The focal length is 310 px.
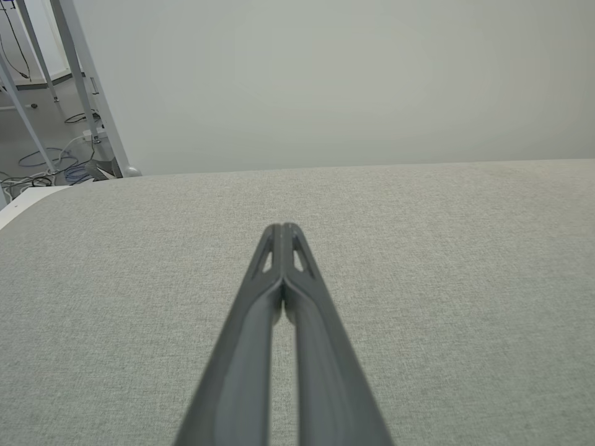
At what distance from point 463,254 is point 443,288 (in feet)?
0.181

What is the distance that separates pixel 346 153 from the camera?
2.311ft

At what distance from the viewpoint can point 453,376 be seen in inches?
8.74

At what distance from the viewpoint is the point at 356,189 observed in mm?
413

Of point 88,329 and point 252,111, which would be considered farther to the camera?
point 252,111

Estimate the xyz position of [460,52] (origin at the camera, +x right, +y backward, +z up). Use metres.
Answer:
(0.304, -0.572, 0.320)

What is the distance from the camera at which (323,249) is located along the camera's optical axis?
12.40 inches

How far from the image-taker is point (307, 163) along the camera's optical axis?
721 mm

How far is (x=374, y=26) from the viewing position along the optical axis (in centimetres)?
54.2

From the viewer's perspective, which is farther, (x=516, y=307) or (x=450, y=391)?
(x=516, y=307)

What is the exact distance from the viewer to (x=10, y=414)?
7.49 inches

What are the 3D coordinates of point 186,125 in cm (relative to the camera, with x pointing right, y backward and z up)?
(-24.9, -65.6, 22.1)

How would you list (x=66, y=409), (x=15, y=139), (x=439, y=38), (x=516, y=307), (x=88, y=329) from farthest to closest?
(x=15, y=139), (x=439, y=38), (x=516, y=307), (x=88, y=329), (x=66, y=409)

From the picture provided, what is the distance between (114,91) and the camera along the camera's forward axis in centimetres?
60.5

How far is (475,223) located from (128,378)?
0.368 m

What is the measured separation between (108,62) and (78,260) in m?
0.479

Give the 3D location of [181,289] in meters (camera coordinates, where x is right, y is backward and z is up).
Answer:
(-0.107, -0.273, -0.061)

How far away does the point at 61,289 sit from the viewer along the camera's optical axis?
0.895ft

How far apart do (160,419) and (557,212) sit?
1.505 feet

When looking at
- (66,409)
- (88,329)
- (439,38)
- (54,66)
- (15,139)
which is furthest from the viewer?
(54,66)

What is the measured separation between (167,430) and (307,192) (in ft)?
0.969

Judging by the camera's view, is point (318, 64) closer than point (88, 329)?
No

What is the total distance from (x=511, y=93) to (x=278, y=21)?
483 mm
